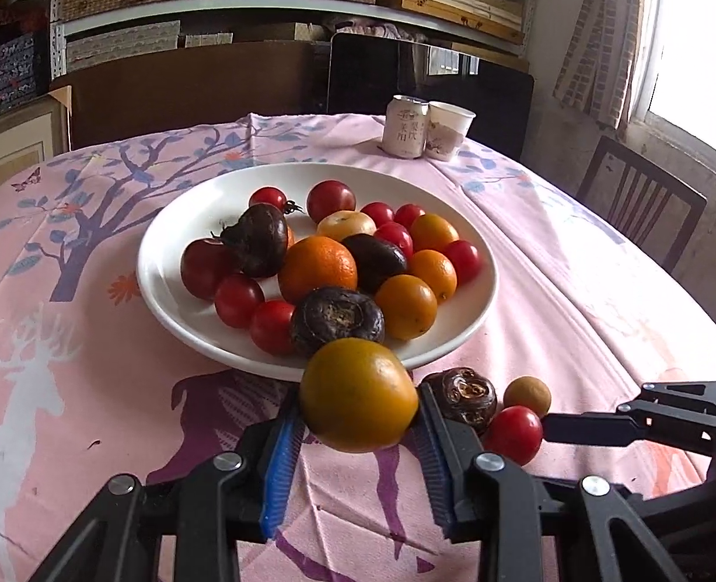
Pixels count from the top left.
- is the surface at <604, 379> further away than 0.32 metres from cam
Reply YES or NO.
- NO
- is the surface at <513, 401> further away than 0.3 metres from cam
Reply YES or NO.
- NO
- is the surface at <307, 136> further away than 0.7 metres from cam
Reply YES or NO.
- NO
- is the surface at <414, 52> further away than 2 metres from cam
Reply YES or NO.
- NO
